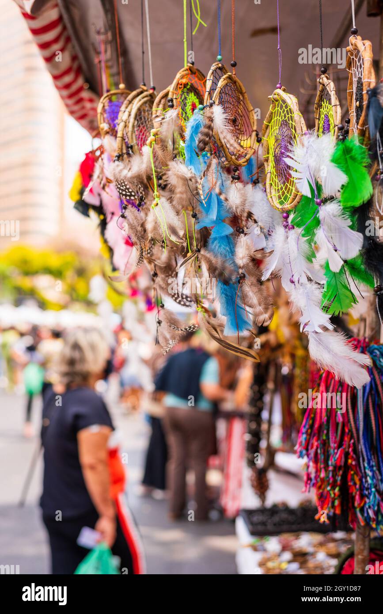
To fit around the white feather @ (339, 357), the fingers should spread 0.03 meters.
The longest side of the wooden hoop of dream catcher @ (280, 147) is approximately 0.13 meters.
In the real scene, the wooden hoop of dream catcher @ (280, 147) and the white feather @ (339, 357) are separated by 0.23 meters, point to point.
